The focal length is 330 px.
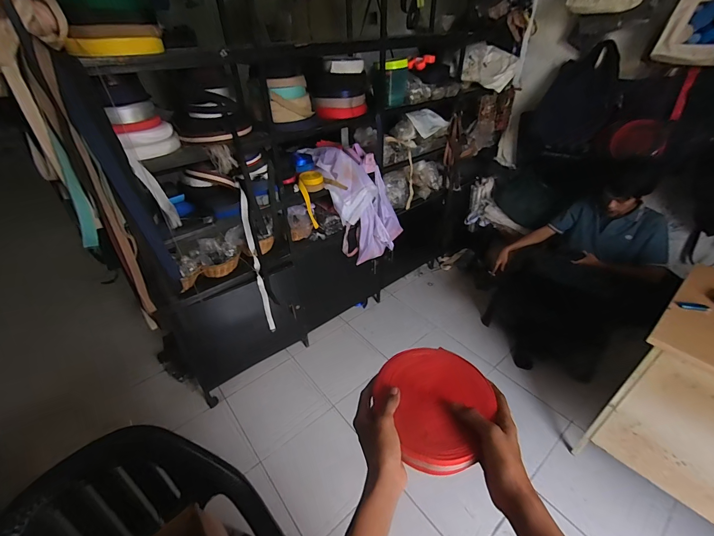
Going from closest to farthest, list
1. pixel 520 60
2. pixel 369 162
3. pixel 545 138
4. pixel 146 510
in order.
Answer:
pixel 146 510
pixel 369 162
pixel 520 60
pixel 545 138

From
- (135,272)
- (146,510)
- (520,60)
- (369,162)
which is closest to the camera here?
(146,510)

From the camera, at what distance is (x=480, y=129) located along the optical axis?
1944mm

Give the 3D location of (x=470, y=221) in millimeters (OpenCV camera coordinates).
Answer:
(784, -319, 2255)

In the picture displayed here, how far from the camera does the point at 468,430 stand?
1.367 feet

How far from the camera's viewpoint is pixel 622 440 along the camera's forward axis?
1186 millimetres

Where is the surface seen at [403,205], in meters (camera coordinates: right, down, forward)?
(0.263, -0.354, 1.842)

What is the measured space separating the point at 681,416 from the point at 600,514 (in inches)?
21.25

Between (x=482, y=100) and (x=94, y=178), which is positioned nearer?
(x=94, y=178)

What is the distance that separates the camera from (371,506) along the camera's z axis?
14.45 inches

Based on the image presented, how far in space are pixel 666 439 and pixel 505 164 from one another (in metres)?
1.661

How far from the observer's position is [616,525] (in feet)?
3.975

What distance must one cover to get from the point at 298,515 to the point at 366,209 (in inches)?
53.26

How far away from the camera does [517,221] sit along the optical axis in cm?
201.2

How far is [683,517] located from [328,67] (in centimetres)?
212.2

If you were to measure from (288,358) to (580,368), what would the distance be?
152.7 centimetres

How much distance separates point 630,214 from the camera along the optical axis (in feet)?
5.190

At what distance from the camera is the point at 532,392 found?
164.5cm

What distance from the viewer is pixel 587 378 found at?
1.596 m

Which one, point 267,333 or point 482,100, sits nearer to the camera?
point 267,333

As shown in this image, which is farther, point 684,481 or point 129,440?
point 684,481

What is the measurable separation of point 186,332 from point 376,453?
1237 mm

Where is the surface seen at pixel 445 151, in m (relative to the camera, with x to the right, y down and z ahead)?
(0.511, -0.672, 1.887)
